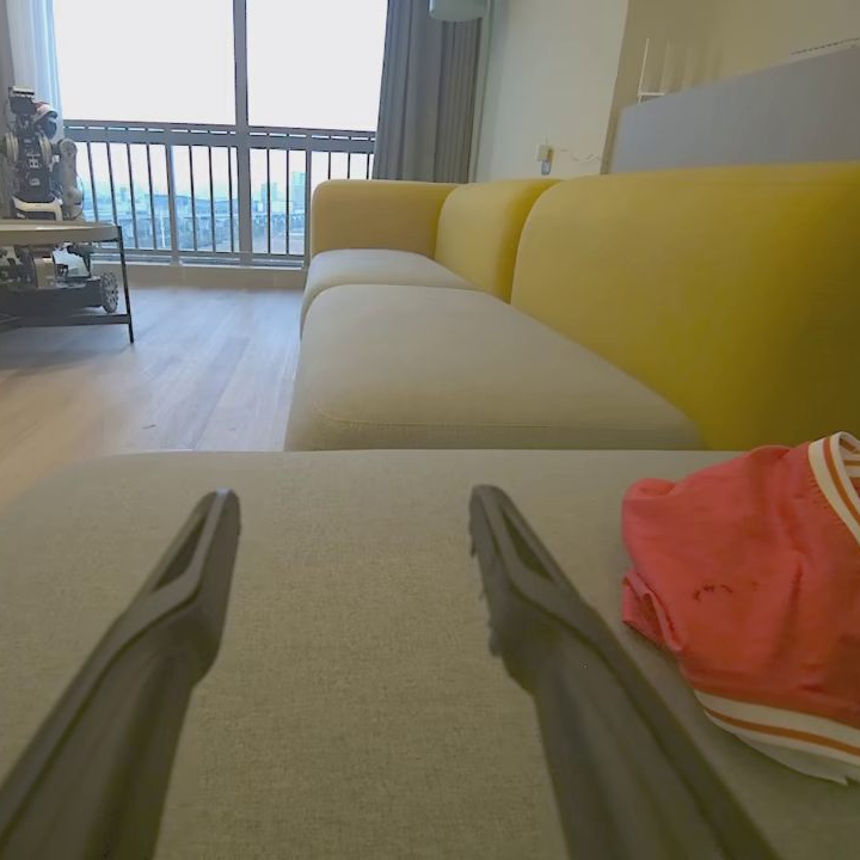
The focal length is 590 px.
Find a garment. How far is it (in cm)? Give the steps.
Position in the image: (772, 589)
Endpoints: (733, 460), (821, 777)
Size in pixels = sqrt((821 - 733)^2 + (777 - 460)^2) = 329 px
Actual size ≈ 16.9 cm
Distance = focal length * actual size / size in pixels = 590 * 16.9 / 329 = 30.3 cm
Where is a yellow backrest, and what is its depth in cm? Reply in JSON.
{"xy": [793, 290], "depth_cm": 69.4}
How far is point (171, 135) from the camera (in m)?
3.642
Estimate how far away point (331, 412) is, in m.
0.767
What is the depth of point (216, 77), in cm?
352.9
